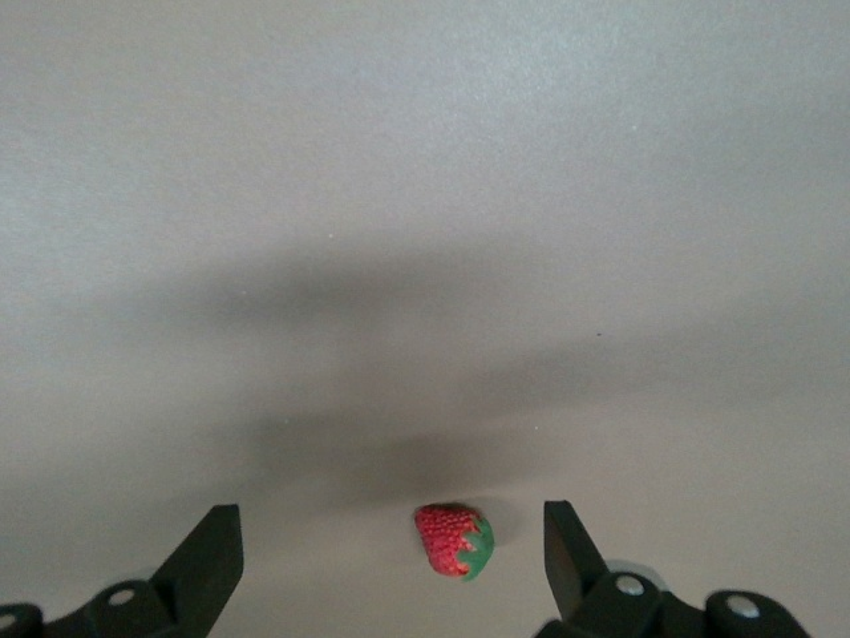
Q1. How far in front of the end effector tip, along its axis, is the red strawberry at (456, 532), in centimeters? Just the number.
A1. 6.4

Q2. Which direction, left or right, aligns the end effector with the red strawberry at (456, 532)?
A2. right

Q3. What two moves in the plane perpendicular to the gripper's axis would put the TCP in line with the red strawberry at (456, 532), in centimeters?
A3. right by 2.4, down by 4.4

